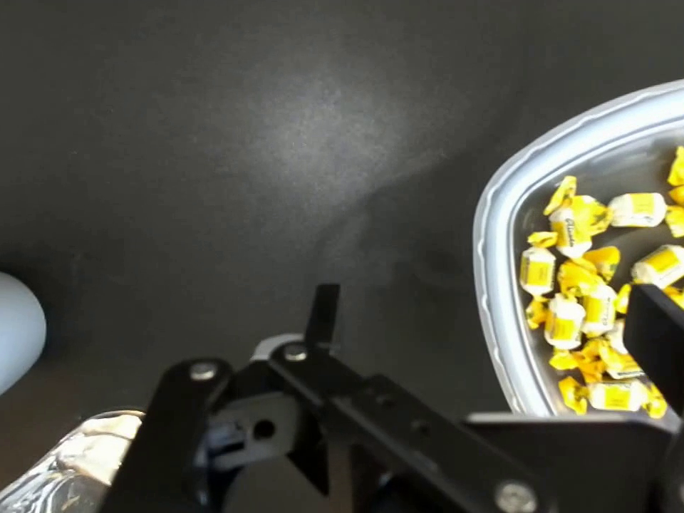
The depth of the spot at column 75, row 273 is 31.8 centimeters.
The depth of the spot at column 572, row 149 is 22.2 centimeters.
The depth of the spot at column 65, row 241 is 31.6 centimeters.
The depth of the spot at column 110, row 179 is 30.6 centimeters.
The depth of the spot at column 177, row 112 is 29.3 centimeters.
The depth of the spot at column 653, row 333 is 13.6 centimeters.
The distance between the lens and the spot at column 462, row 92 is 26.5 centimeters.
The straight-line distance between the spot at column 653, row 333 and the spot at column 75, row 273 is 30.0 centimeters.
